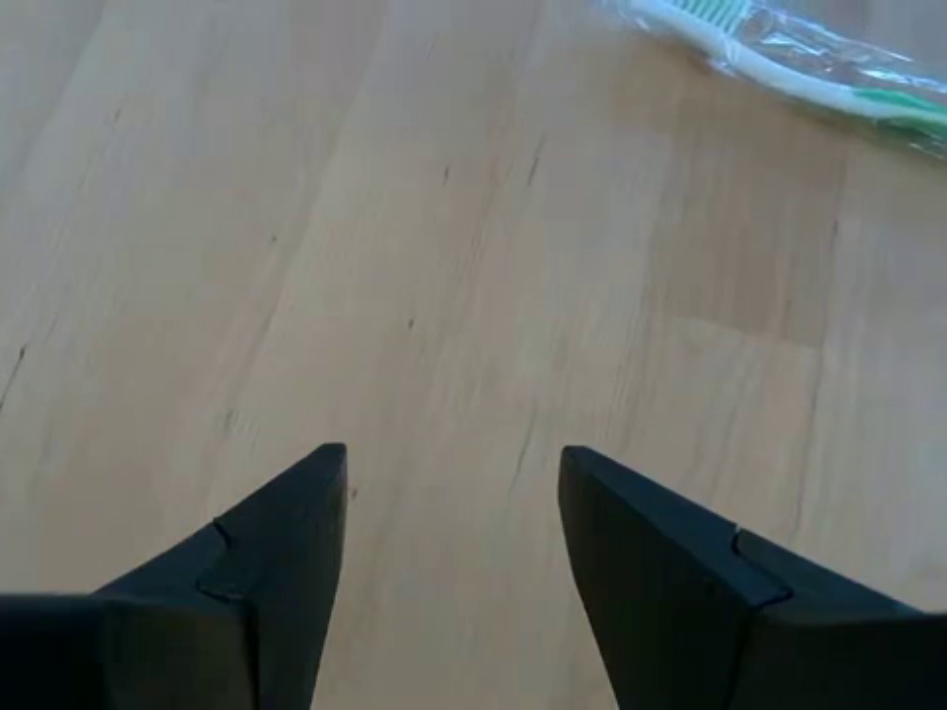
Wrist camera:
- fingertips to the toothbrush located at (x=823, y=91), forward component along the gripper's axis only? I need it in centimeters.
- Still 9.9 cm.
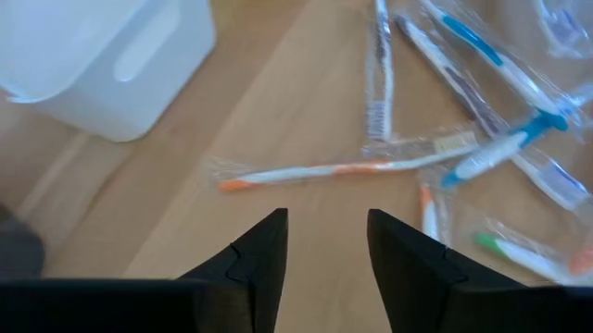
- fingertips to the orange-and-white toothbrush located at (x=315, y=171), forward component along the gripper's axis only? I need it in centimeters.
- Still 9.6 cm.
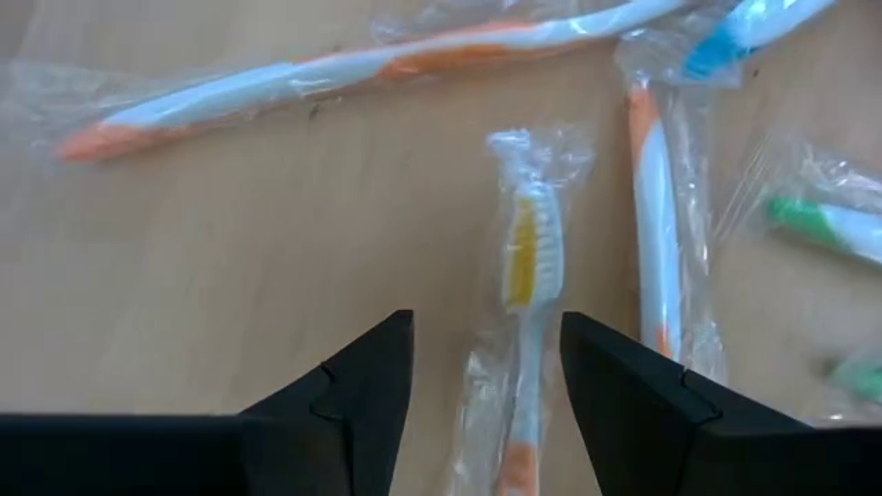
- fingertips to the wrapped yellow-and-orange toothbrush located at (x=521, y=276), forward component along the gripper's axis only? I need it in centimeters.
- Still 0.9 cm.
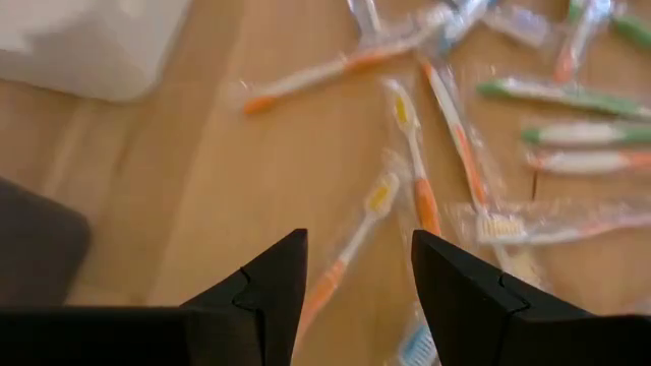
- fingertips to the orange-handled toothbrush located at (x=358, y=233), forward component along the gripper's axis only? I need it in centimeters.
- Still 9.6 cm.
